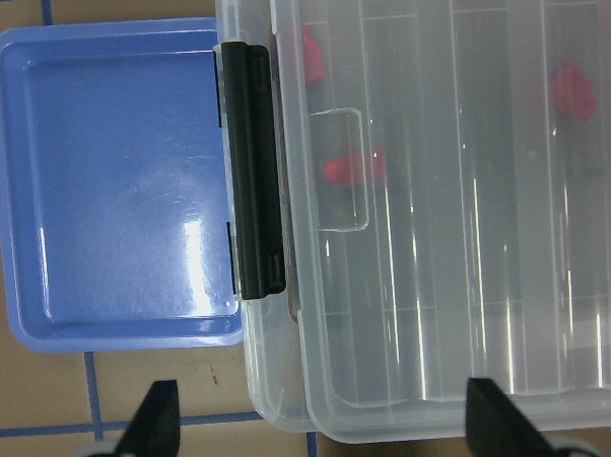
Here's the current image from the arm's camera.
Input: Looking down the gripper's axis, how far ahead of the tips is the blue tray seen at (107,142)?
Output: About 35.2cm along the axis.
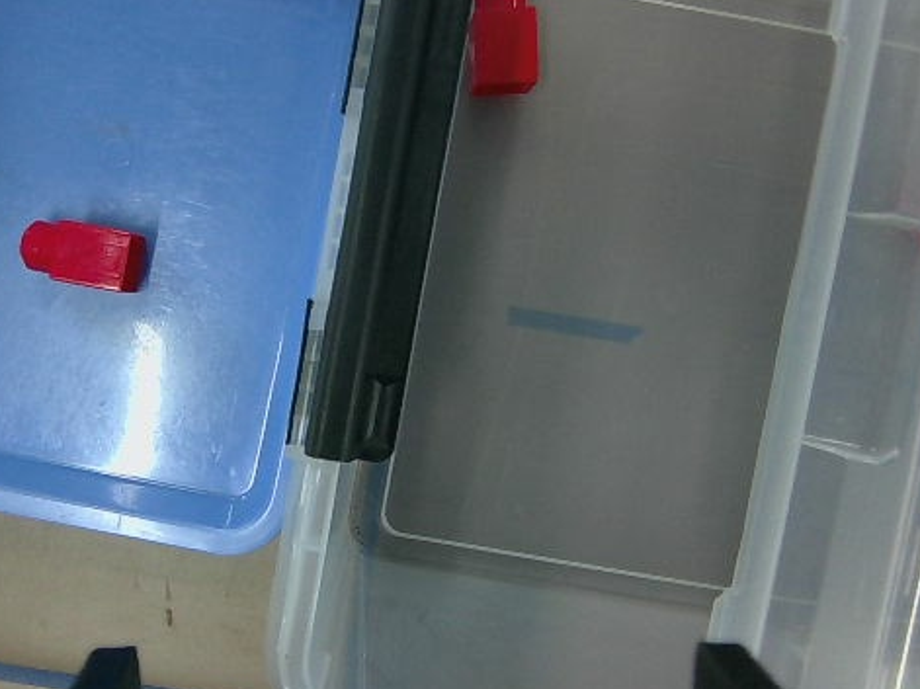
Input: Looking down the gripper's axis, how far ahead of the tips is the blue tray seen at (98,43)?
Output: About 34.6cm along the axis.
